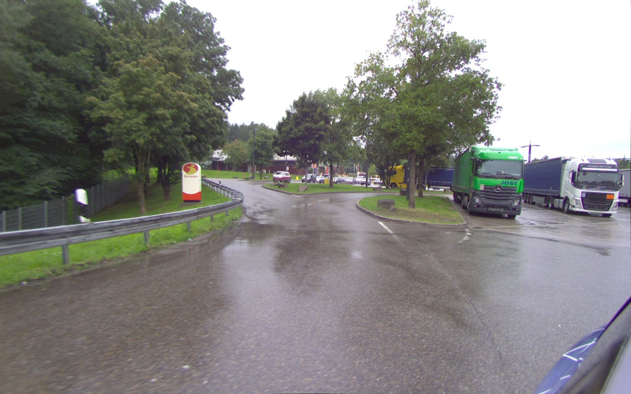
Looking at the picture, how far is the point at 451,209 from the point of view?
1837 centimetres

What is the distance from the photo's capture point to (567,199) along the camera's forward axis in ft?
77.5

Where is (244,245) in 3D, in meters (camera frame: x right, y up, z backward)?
(-1.64, -1.23, -7.98)

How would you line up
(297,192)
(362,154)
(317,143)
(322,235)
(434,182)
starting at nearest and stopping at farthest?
(322,235) < (297,192) < (317,143) < (362,154) < (434,182)

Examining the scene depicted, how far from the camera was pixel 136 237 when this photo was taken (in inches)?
305

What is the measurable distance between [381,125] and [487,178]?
22.2 feet

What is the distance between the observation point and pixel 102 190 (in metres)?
26.7

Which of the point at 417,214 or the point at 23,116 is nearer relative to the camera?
the point at 417,214

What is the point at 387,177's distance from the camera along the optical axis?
51385 millimetres

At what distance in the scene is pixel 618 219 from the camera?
61.1ft

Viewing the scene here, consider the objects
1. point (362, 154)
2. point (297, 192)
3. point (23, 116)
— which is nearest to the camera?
point (23, 116)

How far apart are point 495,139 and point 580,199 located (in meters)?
10.5

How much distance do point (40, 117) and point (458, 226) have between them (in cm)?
2516

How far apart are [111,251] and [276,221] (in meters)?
6.57

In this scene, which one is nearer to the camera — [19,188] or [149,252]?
[149,252]

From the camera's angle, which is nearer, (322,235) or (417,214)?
(322,235)

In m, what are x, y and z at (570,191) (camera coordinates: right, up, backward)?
(18.35, 0.13, -23.11)

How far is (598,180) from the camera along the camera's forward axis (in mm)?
21163

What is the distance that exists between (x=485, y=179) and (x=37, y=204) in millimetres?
24003

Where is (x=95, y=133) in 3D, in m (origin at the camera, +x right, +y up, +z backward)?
(-14.15, 3.75, -21.35)

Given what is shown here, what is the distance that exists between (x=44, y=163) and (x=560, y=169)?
36221 mm

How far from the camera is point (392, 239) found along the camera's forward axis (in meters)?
9.41

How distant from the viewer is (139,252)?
266 inches
